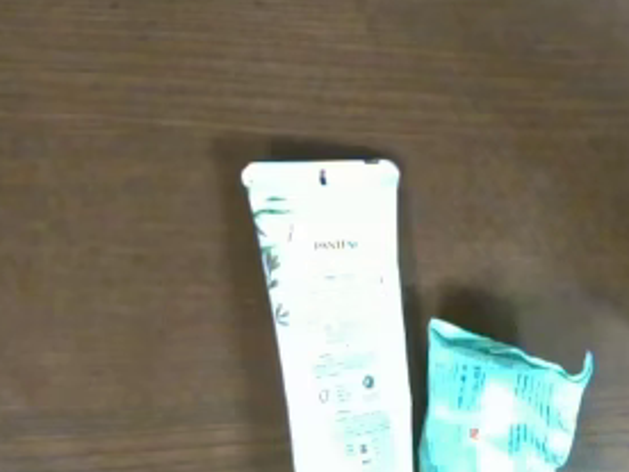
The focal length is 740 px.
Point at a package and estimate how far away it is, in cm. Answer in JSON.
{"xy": [502, 393], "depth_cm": 32.9}
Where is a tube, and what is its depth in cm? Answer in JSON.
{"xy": [324, 201], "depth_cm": 34.0}
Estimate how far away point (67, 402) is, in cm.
34.2
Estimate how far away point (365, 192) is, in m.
0.348
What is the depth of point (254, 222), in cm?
35.6
